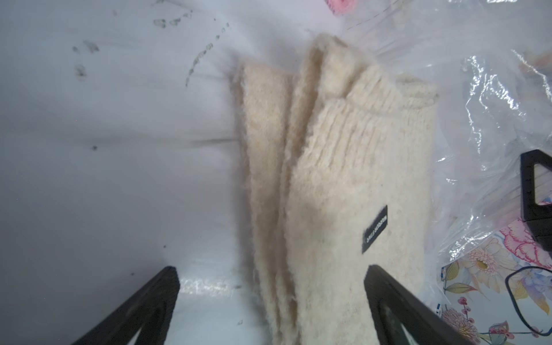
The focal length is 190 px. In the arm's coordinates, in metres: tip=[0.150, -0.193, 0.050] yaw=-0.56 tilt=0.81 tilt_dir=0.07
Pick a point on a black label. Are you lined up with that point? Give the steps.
Black label: at (378, 225)
Spot straight below the gripper: (234, 250)
Gap right in the picture ≈ 0.118 m
Gap up in the picture ≈ 0.001 m
Picture right, in the arm's axes = (cos(yaw), sin(yaw)) = (cos(-0.56), sin(-0.56)) = (0.847, -0.531)
Picture up, in the arm's axes = (-sin(yaw), cos(yaw)) = (0.531, 0.847)
Move = gap right · picture right + gap up · picture up = 0.118 · (0.847, -0.531) + 0.001 · (0.531, 0.847) = (0.100, -0.062) m
Target = tip + move = (0.150, -0.193) + (0.100, -0.062) = (0.250, -0.255) m
Length of the move = √(0.100² + (-0.062)²) = 0.118 m
Lined up (within 0.02 m)? 0.118 ≥ 0.02, so no
